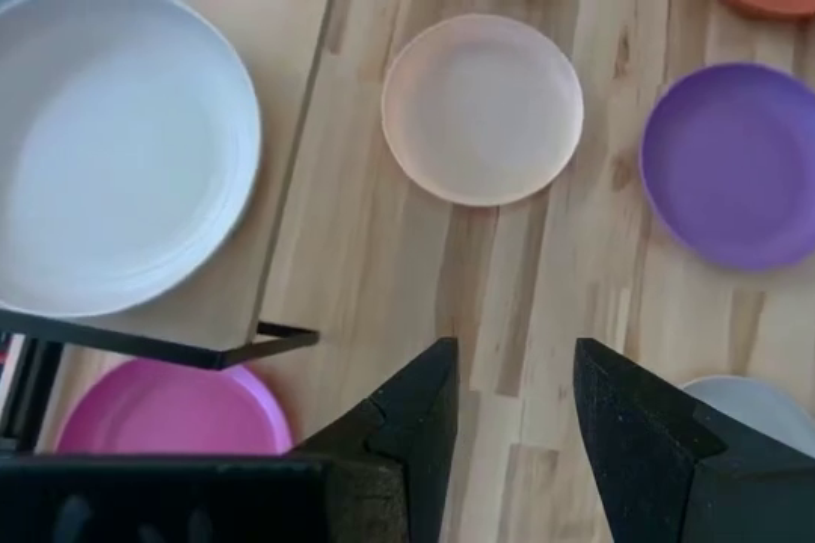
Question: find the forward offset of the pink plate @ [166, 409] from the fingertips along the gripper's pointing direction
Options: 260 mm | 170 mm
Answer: 260 mm

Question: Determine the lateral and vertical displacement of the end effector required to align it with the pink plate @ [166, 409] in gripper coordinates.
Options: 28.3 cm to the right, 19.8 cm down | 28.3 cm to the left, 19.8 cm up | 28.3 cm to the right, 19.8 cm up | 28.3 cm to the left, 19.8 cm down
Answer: 28.3 cm to the left, 19.8 cm down

